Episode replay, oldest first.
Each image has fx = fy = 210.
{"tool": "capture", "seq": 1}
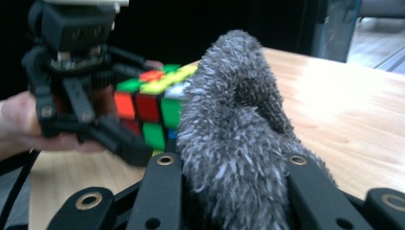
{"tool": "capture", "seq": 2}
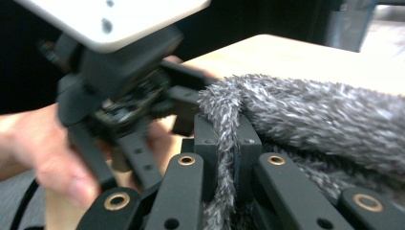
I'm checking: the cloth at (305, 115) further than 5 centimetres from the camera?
yes
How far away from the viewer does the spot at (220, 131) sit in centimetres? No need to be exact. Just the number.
8
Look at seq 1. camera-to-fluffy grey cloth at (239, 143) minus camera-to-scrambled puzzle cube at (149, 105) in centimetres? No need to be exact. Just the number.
-4
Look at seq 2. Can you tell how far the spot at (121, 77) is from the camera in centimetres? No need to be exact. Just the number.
11
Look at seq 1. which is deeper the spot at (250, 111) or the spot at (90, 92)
spot at (90, 92)
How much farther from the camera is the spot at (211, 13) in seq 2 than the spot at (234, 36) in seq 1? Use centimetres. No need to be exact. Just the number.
112
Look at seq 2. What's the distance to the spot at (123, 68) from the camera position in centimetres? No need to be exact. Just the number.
11
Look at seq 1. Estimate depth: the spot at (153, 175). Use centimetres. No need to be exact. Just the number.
7
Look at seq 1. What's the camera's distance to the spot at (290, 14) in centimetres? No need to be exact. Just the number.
125
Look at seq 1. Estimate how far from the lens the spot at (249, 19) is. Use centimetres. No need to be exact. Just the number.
145
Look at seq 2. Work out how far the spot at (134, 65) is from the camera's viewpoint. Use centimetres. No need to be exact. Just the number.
12
